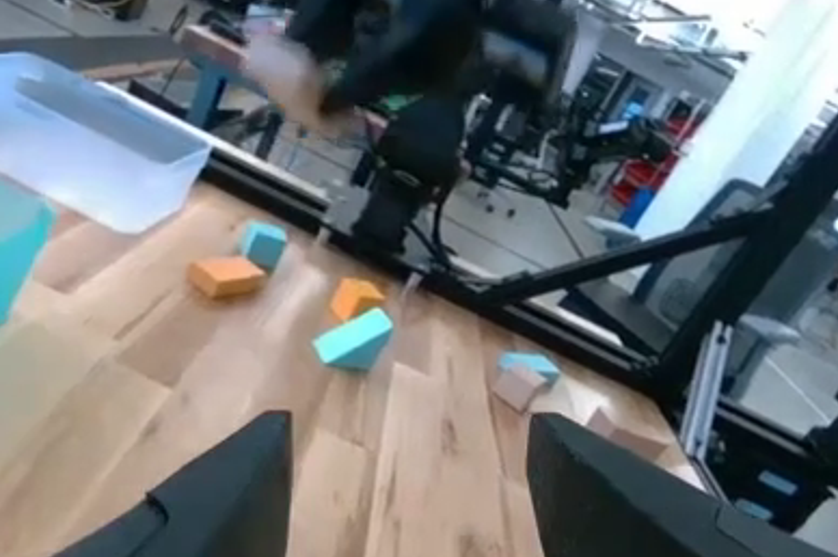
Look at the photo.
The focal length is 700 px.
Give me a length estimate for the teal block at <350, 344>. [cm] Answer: around 5.7 centimeters
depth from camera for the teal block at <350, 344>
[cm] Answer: around 51.8 centimeters
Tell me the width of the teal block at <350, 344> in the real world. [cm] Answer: around 4.0 centimeters
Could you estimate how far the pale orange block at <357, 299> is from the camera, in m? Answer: around 0.580 meters
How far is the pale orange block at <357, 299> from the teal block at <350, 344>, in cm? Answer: around 7.2 centimeters
